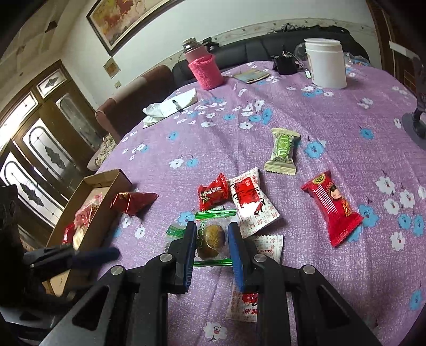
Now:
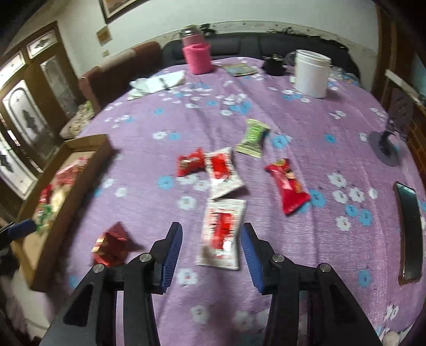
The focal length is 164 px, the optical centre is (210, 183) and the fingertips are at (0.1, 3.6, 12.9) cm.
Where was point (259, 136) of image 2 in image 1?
[290, 147]
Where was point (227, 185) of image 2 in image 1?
[259, 218]
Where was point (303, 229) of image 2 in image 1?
[355, 261]
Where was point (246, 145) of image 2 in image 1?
[276, 161]
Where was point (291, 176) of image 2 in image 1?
[337, 195]
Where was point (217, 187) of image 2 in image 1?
[248, 222]
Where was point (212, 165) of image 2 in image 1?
[239, 195]
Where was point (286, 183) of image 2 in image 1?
[331, 205]
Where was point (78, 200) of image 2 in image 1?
[97, 241]
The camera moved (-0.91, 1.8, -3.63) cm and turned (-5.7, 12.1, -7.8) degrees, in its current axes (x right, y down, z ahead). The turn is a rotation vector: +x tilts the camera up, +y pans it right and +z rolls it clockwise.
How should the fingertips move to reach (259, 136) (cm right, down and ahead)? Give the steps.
Same point in image 1: (290, 147)
Lens distortion: too large to triangulate
Depth ≈ 20.5 cm
Right of the camera ≈ 6.6 cm
Down from the camera ≈ -6.3 cm
Offset = (right, down, depth) - fingertips = (6.6, -6.3, 20.5) - (0.1, 3.6, 12.9) = (6.5, -9.9, 7.6) cm
Is that point where the fingertips would close? no
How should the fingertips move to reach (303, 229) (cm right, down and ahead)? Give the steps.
Same point in image 1: (355, 261)
Lens distortion: too large to triangulate
Depth ≈ 14.0 cm
Right of the camera ≈ 9.3 cm
Down from the camera ≈ 4.6 cm
Offset = (right, down, depth) - fingertips = (9.3, 4.6, 14.0) - (0.1, 3.6, 12.9) = (9.2, 1.0, 1.1) cm
Is that point where the fingertips would close? no
